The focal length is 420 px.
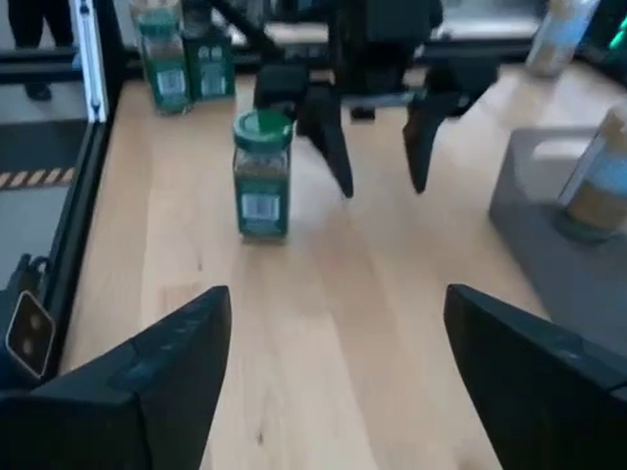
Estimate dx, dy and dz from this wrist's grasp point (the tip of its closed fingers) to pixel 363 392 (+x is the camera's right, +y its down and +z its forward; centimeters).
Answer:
(2.6, 8.5, 17.2)

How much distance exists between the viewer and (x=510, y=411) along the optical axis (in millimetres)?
84

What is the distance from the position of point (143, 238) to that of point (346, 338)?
7.69 inches

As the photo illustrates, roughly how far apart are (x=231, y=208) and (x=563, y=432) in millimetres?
356

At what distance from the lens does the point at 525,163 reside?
1.286 ft

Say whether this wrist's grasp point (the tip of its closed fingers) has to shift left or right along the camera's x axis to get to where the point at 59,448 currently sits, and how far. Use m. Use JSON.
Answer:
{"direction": "left", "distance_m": 0.032}

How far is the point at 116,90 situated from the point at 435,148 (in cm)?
41.1

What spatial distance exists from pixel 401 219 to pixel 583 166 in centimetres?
16.0

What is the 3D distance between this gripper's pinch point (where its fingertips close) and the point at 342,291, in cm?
23.2

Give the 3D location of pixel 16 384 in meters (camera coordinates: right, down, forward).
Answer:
(-0.175, 0.088, 0.244)

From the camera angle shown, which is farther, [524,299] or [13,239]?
[13,239]

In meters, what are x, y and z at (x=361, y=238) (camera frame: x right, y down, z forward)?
(0.042, 0.003, 0.385)

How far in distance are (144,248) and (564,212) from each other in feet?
1.240

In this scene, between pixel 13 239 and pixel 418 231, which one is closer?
pixel 418 231

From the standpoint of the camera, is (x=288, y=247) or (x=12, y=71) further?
(x=12, y=71)

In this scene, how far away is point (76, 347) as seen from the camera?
288 millimetres

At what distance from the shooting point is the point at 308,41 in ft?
2.129

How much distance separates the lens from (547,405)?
7.3cm

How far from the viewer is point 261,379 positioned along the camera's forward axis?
11.12 inches

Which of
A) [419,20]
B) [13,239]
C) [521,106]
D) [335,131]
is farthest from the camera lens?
[13,239]

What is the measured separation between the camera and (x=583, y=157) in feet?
1.234

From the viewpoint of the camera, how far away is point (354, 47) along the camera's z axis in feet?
1.062

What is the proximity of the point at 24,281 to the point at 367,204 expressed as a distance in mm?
289

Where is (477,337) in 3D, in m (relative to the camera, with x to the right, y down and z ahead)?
(0.036, 0.023, 0.096)

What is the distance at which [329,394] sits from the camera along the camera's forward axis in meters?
0.278

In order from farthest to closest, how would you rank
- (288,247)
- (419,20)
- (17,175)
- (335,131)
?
1. (17,175)
2. (288,247)
3. (335,131)
4. (419,20)

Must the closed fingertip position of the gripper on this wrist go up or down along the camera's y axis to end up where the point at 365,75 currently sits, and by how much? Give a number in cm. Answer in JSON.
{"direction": "up", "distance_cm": 14.3}
